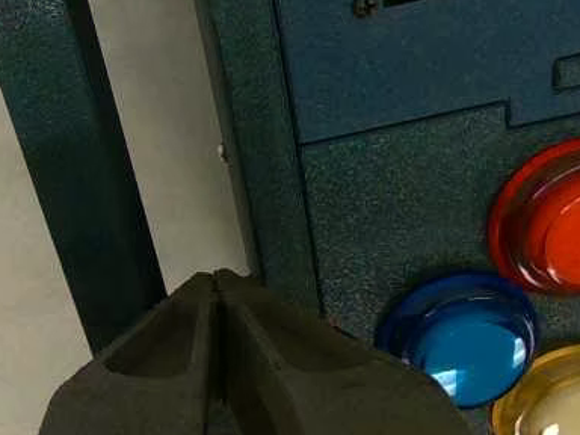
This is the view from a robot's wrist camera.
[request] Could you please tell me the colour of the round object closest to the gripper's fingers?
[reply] The round object closest to the fingers is blue.
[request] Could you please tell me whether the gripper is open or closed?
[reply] It looks closed.
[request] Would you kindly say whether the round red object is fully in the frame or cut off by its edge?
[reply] Cut off by the edge.
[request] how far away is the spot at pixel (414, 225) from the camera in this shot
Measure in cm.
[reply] Approx. 13 cm.
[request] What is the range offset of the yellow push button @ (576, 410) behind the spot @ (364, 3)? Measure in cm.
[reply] Approx. 4 cm.
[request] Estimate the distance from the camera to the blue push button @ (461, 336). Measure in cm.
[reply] Approx. 13 cm.
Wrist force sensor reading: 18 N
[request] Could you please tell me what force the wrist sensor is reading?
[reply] The wrist force sensor is reading 18 N.
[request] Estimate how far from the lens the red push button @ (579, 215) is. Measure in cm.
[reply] Approx. 12 cm.
